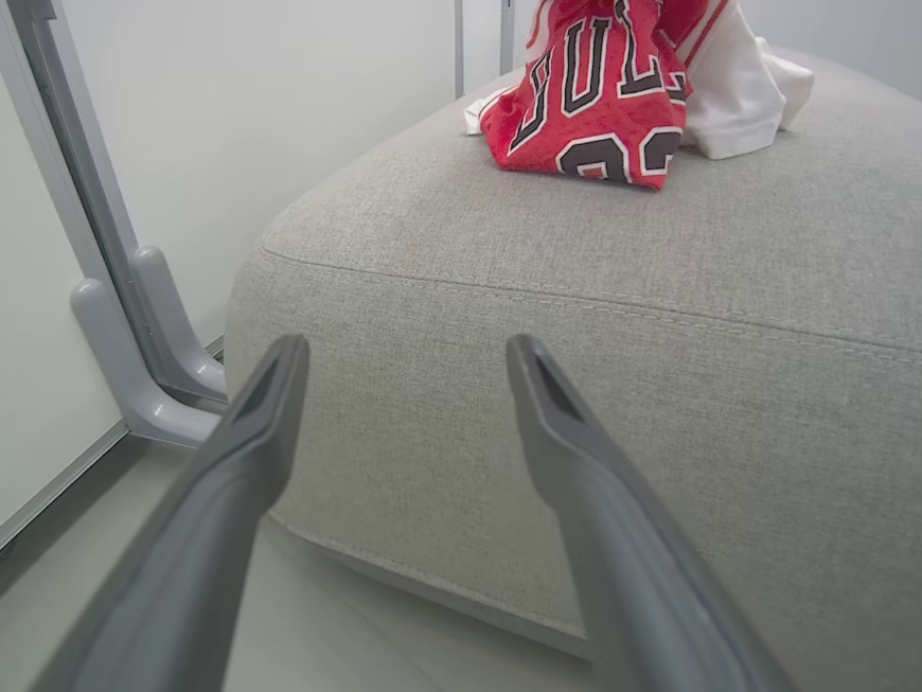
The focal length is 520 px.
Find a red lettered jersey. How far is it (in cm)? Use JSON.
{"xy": [585, 121], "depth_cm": 29.0}
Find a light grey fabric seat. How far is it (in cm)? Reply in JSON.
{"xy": [816, 317], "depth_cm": 21.2}
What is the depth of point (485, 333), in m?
0.257
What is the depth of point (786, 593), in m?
0.235
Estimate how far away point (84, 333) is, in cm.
51.4
